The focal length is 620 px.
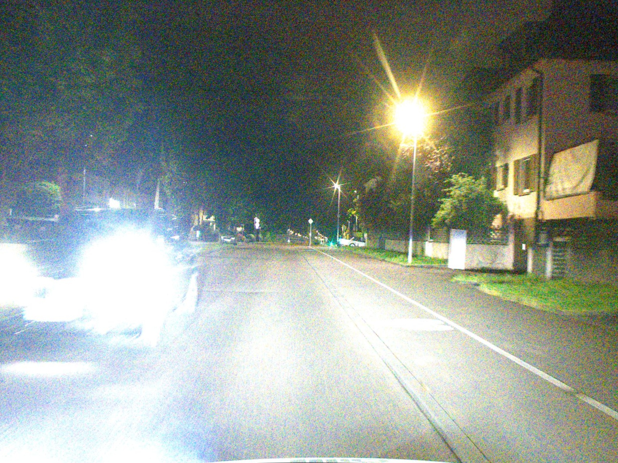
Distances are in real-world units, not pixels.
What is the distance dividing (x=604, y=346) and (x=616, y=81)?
61.7ft

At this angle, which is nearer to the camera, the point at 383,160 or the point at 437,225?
the point at 437,225

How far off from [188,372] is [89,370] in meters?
1.09

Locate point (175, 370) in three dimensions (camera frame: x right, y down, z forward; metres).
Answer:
(-1.46, 1.45, 6.80)

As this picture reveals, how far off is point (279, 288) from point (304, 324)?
6125 millimetres

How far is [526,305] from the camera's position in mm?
12813

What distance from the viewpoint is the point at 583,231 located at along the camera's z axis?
1631 centimetres

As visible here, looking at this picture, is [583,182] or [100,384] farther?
[583,182]

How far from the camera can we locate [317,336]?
29.8 ft

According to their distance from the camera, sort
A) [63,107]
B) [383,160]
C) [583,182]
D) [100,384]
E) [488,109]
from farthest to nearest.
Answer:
[383,160] > [488,109] > [583,182] > [63,107] > [100,384]

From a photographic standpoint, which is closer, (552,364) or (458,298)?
(552,364)

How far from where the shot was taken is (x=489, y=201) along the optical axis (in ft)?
88.0

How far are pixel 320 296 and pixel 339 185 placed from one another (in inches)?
1976

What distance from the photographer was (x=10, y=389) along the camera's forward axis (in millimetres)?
5865

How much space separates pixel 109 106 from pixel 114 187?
5489 centimetres

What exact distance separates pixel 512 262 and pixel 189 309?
18930mm

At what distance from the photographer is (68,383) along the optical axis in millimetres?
6172

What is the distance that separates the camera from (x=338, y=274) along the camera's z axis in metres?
20.8

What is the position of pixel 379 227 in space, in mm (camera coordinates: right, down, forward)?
(5692, -270, 50526)

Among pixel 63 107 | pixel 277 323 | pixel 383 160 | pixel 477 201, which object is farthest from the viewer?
pixel 383 160

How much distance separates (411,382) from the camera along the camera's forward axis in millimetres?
6223

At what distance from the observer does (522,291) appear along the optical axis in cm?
1443

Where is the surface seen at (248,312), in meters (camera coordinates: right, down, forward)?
(-1.13, 1.45, 11.67)
